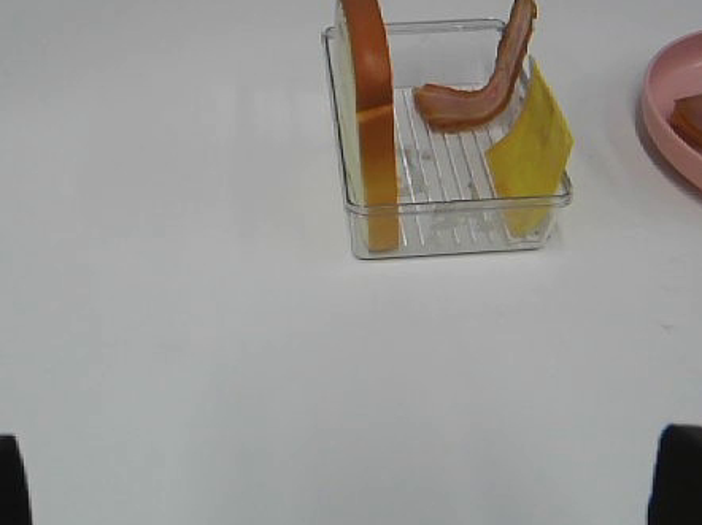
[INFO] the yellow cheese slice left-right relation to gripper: right
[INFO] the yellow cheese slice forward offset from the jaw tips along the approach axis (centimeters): 39.2
